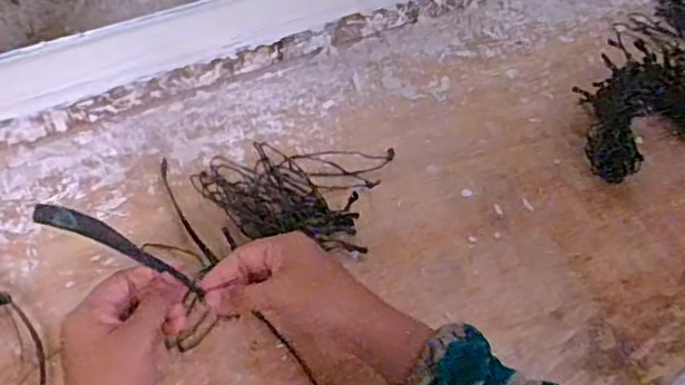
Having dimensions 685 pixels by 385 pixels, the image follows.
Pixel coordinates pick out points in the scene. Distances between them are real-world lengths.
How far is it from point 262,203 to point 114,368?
20.7cm

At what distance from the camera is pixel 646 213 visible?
0.596 meters

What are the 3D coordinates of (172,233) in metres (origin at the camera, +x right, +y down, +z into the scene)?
(-0.149, 0.034, 0.574)

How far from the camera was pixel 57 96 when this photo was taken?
60.9cm

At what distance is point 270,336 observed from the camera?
1.673 ft

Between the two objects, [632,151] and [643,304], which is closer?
[643,304]

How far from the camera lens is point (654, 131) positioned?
65.2cm

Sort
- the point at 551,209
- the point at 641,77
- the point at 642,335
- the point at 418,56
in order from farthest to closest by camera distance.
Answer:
1. the point at 418,56
2. the point at 641,77
3. the point at 551,209
4. the point at 642,335

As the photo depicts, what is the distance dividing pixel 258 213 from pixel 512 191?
0.788ft

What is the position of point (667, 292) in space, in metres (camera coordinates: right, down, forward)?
(0.273, 0.083, 0.541)

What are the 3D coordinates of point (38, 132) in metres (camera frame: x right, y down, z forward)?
(-0.302, -0.061, 0.644)

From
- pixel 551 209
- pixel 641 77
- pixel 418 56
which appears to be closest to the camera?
pixel 551 209

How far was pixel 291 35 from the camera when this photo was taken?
69.4 cm

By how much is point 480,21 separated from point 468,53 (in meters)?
0.072

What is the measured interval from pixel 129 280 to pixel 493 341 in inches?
10.94

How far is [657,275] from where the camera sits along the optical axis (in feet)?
1.803

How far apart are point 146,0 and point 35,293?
6.588 feet

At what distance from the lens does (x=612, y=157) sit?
0.612m

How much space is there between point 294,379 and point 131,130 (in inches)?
12.49

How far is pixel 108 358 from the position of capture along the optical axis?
0.410 meters

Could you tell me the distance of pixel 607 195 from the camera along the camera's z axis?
1.973 feet

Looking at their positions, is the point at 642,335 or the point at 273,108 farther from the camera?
the point at 273,108

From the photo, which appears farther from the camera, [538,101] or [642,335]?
[538,101]
